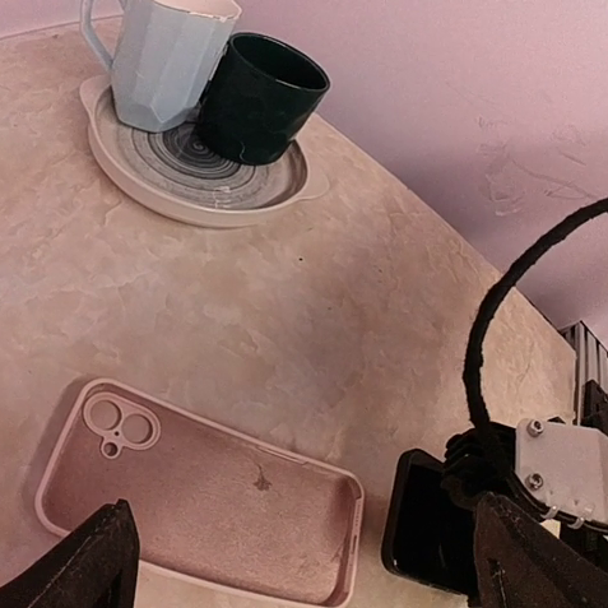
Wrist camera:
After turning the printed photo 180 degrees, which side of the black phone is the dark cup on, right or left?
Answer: right
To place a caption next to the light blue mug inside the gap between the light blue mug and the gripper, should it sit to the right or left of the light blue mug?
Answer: right
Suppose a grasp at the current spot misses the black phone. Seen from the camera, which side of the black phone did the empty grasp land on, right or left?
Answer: left
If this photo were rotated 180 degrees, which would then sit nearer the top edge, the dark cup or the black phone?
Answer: the black phone
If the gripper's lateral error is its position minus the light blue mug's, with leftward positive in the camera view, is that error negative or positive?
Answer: negative
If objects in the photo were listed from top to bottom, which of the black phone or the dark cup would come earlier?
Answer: the dark cup
